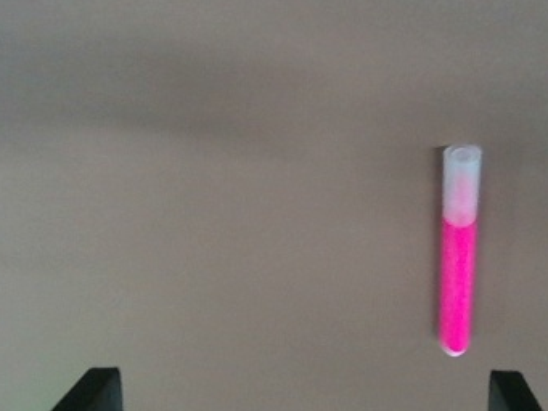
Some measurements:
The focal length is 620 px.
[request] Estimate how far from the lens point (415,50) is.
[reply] It's about 23.2 centimeters away.
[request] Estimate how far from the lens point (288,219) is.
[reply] It's about 29.2 centimeters away.
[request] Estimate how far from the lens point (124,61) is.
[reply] It's about 24.5 centimeters away.
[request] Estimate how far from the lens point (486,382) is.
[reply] It's about 36.5 centimeters away.
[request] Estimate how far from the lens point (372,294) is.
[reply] It's about 32.1 centimeters away.
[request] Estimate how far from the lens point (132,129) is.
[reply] It's about 26.6 centimeters away.
